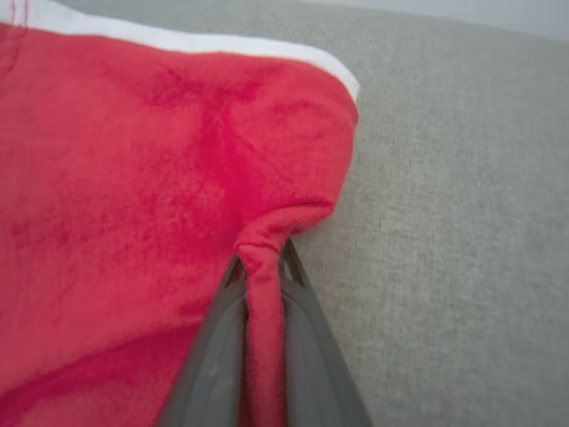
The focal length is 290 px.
### does point (424, 178) exceed 6 centimetres in distance from the camera
yes

### Depth to point (507, 94), please.
15.6 centimetres

### Which sits in front relative to the camera, point (150, 171) or point (473, 21)?
point (150, 171)

### Guess how far point (398, 343) is from the lens.
9.3 centimetres

### Tell me the distance between point (424, 178) and point (473, 21).
17.3 centimetres

### What depth would a depth sensor at the camera report for point (76, 290)?
10.1 centimetres

